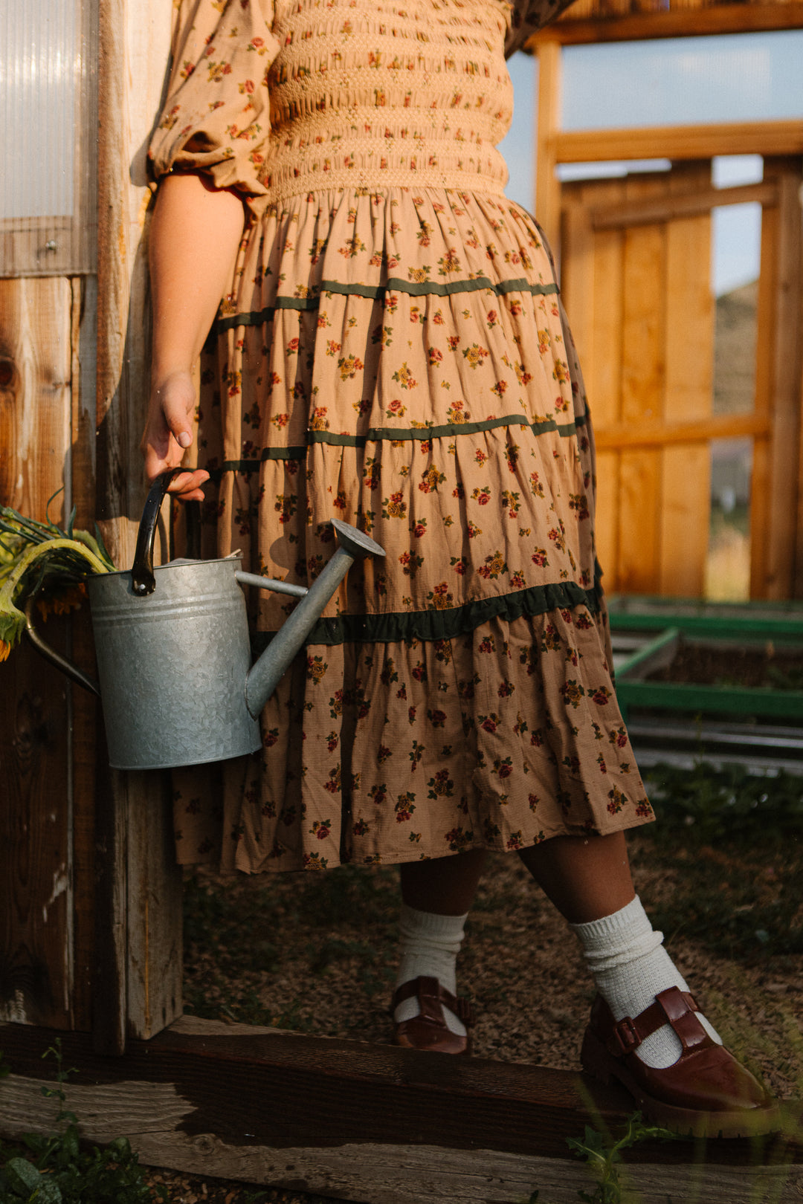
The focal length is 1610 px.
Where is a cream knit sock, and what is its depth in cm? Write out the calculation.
Pixel: (635, 974)
Opposite edges: (606, 916), (676, 1061)
Apparent span = sqrt((676 - 606)^2 + (1061 - 916)^2) = 161 px
True span ≈ 18.5 cm
Depth = focal length * true span / apparent span = 1610 * 18.5 / 161 = 185.0 cm
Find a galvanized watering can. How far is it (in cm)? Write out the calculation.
Pixel: (192, 650)
Opposite edges: (105, 718), (348, 525)
Apparent span = sqrt((348 - 105)^2 + (718 - 525)^2) = 310 px
True span ≈ 34.5 cm
Depth = focal length * true span / apparent span = 1610 * 34.5 / 310 = 179.2 cm
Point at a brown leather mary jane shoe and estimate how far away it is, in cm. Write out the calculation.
Pixel: (682, 1083)
Opposite edges: (592, 1020), (775, 1126)
Apparent span = sqrt((775 - 592)^2 + (1126 - 1020)^2) = 211 px
True span ≈ 23.3 cm
Depth = focal length * true span / apparent span = 1610 * 23.3 / 211 = 177.8 cm
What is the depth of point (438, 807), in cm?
186.3
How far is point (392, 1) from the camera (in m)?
1.938
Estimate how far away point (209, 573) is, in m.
1.792
